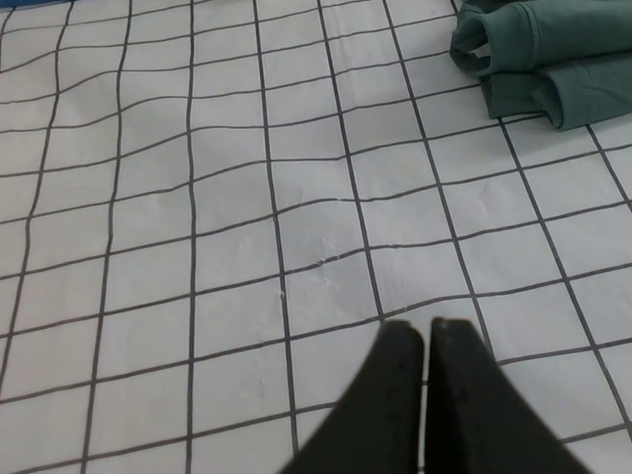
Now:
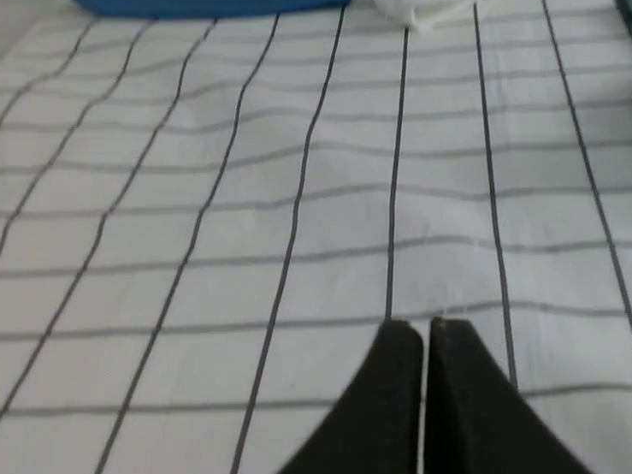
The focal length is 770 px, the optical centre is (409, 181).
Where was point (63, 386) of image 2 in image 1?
[39, 369]
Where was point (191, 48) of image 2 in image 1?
[58, 36]
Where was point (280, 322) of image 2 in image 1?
[200, 291]
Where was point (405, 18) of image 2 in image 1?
out of view
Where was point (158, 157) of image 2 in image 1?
[58, 157]
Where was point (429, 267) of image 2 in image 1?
[307, 226]
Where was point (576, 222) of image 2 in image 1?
[413, 170]
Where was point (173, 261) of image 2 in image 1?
[98, 251]
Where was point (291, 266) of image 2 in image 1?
[197, 241]
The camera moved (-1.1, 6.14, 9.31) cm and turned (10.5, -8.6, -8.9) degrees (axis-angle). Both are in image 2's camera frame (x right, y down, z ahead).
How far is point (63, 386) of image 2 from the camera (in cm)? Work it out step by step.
Same point in image 1: (39, 369)
Lens distortion: small
With the camera's turn undone = (39, 369) rotated by (-10.5, 8.6, 8.9) degrees = (122, 458)
Shift in y = 458 - 386 = 72 px
Pixels from centre = 458 - 181 = 277 px
Depth = (focal length * move down - pixels from centre * move ahead) / shift = (770 * 6.14 - 277 * 9.31) / 72 = (4727.8 - 2578.87) / 72 = 2148.93 / 72 = 29.8 cm
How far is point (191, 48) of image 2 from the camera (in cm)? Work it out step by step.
Same point in image 1: (58, 36)
Lens distortion: small
With the camera's turn undone = (58, 36) rotated by (-10.5, 8.6, 8.9) degrees = (209, 142)
Shift in y = 142 - 48 = 94 px
Pixels from centre = 142 - 181 = -39 px
Depth = (focal length * move down - pixels from centre * move ahead) / shift = (770 * 6.14 - (-39) * 9.31) / 94 = (4727.8 - (-363.09)) / 94 = 5090.89 / 94 = 54.2 cm
